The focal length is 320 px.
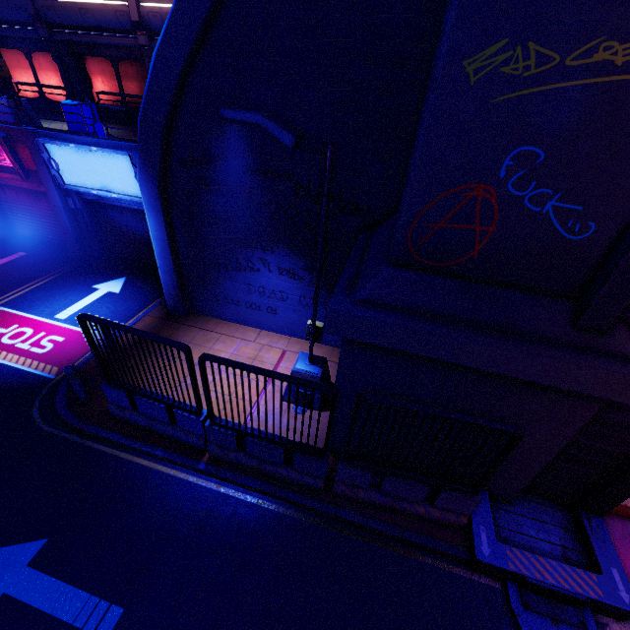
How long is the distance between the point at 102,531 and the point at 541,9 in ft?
30.7

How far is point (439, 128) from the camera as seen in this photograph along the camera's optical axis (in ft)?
11.9

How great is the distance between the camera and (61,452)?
22.1 ft

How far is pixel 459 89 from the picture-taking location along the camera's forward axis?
3.39m

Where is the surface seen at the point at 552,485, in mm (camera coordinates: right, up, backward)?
(4732, -3399, -6270)

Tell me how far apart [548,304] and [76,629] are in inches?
325

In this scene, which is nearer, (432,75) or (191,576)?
(432,75)

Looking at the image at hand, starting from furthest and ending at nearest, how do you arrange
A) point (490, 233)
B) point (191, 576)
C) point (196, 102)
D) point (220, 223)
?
1. point (220, 223)
2. point (196, 102)
3. point (191, 576)
4. point (490, 233)

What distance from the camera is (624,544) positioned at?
6020 millimetres

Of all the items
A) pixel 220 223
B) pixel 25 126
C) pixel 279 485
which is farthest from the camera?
pixel 25 126

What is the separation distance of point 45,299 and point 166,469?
849cm

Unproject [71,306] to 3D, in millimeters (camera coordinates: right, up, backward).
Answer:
(-8320, 286, -10758)

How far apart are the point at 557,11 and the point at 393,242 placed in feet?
8.66

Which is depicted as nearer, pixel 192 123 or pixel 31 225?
pixel 192 123

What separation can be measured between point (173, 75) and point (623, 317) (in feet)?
29.2

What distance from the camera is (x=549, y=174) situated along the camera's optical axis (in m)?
3.59

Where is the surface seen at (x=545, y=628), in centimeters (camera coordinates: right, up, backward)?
(365, -496, -498)

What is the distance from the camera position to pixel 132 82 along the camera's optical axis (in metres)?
14.9

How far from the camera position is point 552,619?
506 cm

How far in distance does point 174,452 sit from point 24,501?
8.75ft

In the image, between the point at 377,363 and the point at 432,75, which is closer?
the point at 432,75

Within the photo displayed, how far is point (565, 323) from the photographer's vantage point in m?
4.24

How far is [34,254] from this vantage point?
13422 mm
